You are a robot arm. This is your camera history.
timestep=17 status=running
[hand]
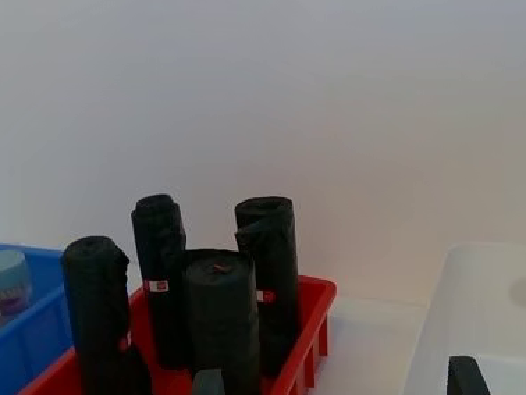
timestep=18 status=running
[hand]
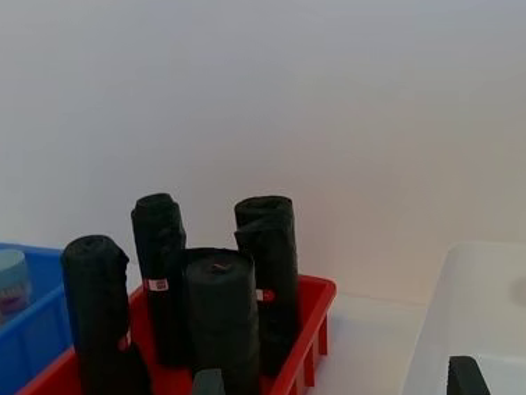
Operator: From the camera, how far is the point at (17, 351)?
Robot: about 0.483 metres
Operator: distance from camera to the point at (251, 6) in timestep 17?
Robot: about 0.542 metres
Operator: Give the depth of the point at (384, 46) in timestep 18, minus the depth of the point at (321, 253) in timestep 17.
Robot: -0.106 metres
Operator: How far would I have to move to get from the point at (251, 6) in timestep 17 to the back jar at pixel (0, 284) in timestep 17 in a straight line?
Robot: about 0.357 metres
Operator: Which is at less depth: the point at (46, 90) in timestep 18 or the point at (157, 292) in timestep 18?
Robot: the point at (157, 292) in timestep 18
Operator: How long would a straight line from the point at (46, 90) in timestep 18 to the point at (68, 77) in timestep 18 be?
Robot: about 0.039 metres
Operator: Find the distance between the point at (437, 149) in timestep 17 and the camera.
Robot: about 0.518 metres
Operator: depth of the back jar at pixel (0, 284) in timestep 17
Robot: about 0.543 metres
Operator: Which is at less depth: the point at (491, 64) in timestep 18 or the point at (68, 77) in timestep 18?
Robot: the point at (491, 64) in timestep 18
